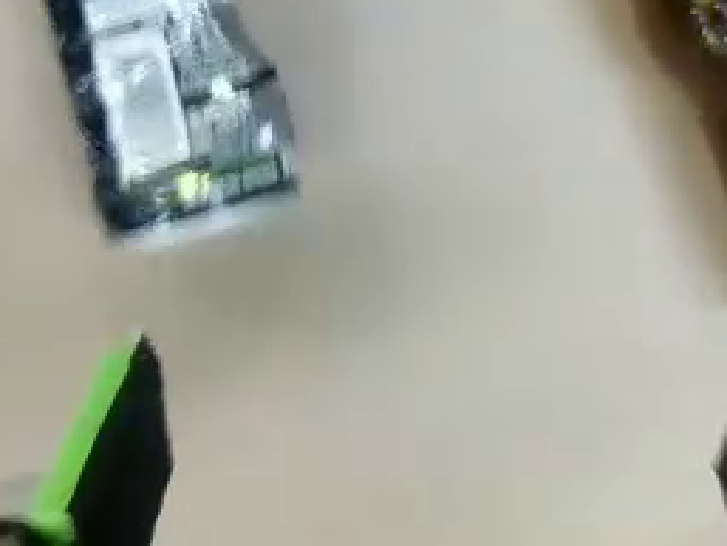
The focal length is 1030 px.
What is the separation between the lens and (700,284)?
301mm

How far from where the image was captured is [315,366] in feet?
0.976

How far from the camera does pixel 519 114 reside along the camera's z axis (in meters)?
0.284

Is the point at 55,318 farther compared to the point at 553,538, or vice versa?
the point at 553,538

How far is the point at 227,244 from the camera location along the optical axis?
0.287 metres

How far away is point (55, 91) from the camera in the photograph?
0.274m

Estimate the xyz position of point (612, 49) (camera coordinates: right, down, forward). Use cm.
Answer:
(7.1, -6.3, 28.2)

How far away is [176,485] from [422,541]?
7.8 cm

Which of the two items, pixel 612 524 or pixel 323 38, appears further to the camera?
pixel 612 524

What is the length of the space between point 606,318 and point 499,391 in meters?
0.039

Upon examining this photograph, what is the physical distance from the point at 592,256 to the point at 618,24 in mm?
68

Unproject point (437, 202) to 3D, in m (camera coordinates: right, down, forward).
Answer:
(0.021, -0.020, 0.289)

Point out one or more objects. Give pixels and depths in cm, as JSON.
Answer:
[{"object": "can", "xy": [145, 32], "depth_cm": 22.9}]

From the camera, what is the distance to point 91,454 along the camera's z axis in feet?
0.405

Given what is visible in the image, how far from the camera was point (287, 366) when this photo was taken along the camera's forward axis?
11.69 inches

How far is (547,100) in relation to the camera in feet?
0.932
